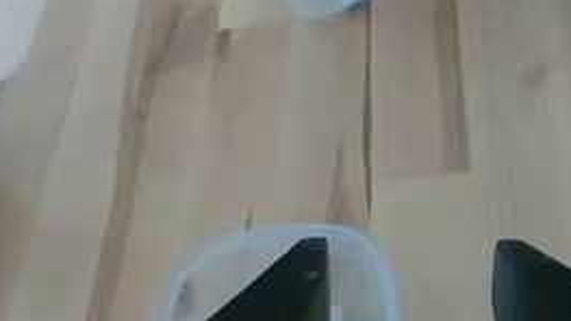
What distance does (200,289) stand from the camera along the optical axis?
0.303m

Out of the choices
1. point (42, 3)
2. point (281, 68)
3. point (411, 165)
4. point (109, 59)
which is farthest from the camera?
point (42, 3)

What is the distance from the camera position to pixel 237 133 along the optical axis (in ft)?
1.125

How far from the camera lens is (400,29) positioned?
34.0cm

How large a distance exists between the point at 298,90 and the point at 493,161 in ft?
0.348

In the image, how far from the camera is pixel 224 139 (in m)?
0.344

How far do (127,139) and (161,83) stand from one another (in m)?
0.036

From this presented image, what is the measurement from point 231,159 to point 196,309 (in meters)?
0.073

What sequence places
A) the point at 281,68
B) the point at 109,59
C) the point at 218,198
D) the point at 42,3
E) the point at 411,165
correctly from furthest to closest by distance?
the point at 42,3
the point at 109,59
the point at 281,68
the point at 218,198
the point at 411,165

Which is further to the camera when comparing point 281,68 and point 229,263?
point 281,68

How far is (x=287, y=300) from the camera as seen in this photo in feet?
0.274

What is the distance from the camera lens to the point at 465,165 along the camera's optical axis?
0.286 m

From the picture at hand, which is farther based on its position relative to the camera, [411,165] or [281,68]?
[281,68]

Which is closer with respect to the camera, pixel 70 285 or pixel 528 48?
pixel 528 48

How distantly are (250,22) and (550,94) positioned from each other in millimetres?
167

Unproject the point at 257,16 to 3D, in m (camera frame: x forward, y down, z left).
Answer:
(0.383, -0.078, 0.015)

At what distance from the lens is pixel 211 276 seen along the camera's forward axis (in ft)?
1.001

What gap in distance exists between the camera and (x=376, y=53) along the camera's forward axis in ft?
1.107

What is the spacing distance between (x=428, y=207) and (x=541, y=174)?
0.153 ft

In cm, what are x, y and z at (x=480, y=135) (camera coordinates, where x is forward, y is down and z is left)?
(29.2, -1.1, -8.3)

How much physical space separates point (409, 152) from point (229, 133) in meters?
0.092

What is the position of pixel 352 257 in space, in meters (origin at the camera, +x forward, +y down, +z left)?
(0.284, 0.039, -0.028)

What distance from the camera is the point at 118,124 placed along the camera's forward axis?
37.7 cm
